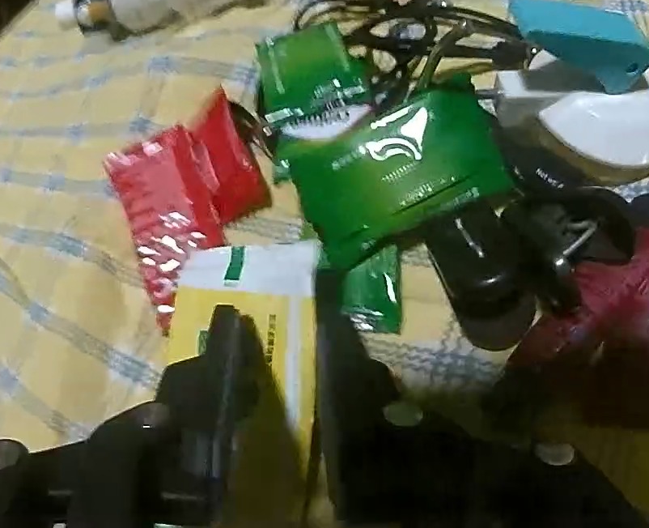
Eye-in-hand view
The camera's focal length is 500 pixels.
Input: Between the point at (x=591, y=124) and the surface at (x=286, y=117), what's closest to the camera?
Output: point at (x=591, y=124)
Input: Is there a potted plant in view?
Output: No, there isn't one.
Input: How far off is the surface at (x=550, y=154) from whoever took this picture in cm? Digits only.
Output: 12.3
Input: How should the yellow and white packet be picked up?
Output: Grip it gently by its sides so that it doesn't get crushed or torn.
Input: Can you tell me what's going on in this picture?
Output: A dark gripper is reaching over a cluttered checked cloth toward small shiny packets, with cables and other odds and ends piled nearby.
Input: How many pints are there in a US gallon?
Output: There are 8 US pints in a US gallon.
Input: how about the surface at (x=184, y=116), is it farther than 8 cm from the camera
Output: yes
